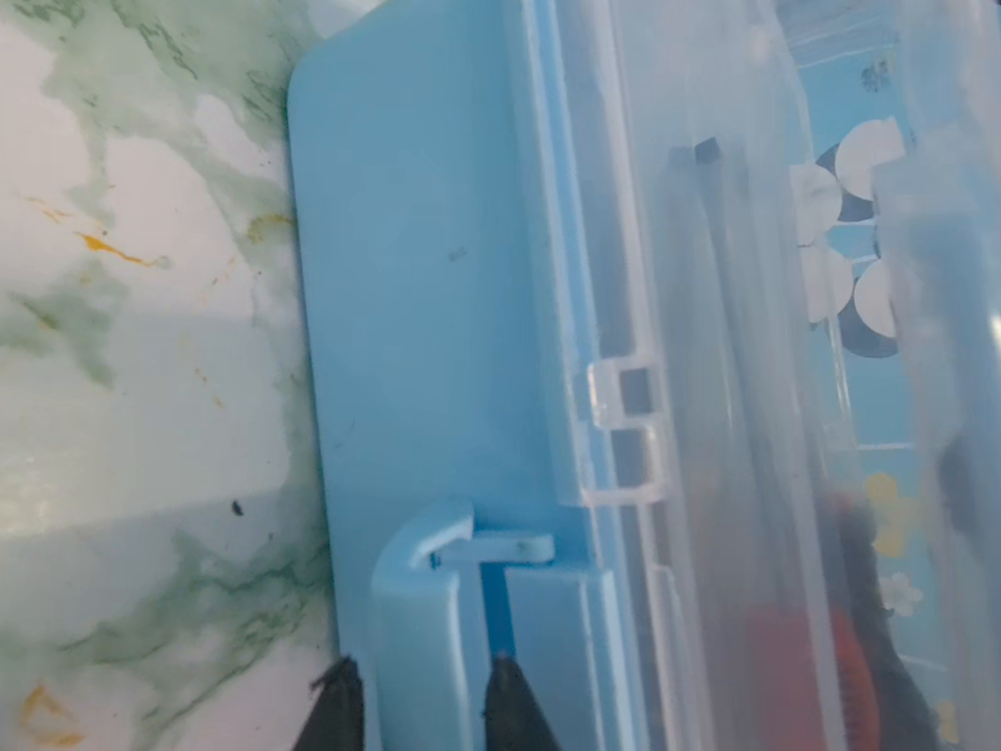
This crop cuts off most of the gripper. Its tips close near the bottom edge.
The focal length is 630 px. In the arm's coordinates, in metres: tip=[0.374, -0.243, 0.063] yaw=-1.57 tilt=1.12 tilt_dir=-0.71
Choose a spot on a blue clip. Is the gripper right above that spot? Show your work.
Blue clip: pixel (423, 587)
Going straight down, the gripper lands at: (210, 657)
Gap right in the picture ~ -0.006 m (as if seen from straight overhead; perspective puts the point's pixel right of the landing spot)
Gap up in the picture ~ 0.014 m
Picture right, in the arm's axes = (cos(yaw), sin(yaw)) = (cos(-1.57), sin(-1.57)) = (0.001, -1.000)
Picture up, in the arm's axes = (-sin(yaw), cos(yaw)) = (1.000, 0.001)
Move = gap right * picture right + gap up * picture up = -0.006 * (0.001, -1.000) + 0.014 * (1.000, 0.001) = (0.014, 0.006) m
New position = tip + move = (0.374, -0.243) + (0.014, 0.006) = (0.388, -0.237) m
Length of the move = sqrt(0.014**2 + 0.006**2) = 0.015 m
Lined up (within 0.02 m)? 0.015 < 0.02, so yes
